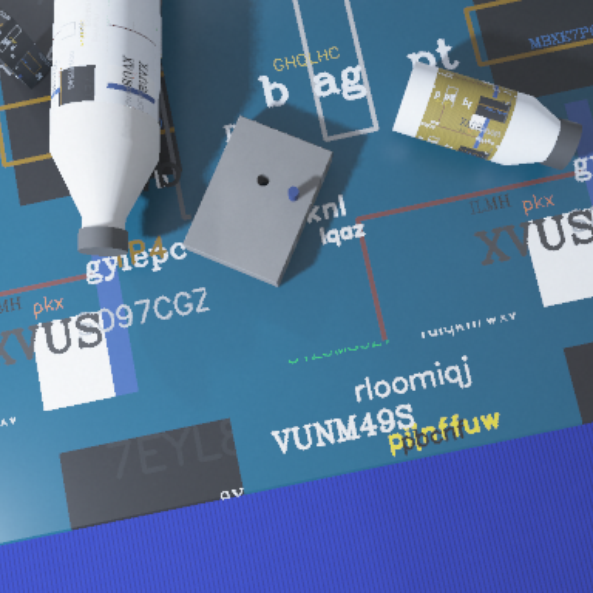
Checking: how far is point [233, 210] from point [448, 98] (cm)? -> 15.1 centimetres
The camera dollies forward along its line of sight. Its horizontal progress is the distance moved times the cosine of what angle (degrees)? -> 83 degrees
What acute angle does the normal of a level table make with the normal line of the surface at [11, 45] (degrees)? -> 90 degrees
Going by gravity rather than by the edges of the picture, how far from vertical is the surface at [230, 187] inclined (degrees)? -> 90 degrees
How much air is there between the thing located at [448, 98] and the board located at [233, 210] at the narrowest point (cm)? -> 4.2 centimetres
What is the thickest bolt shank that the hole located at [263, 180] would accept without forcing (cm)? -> 0.8 centimetres
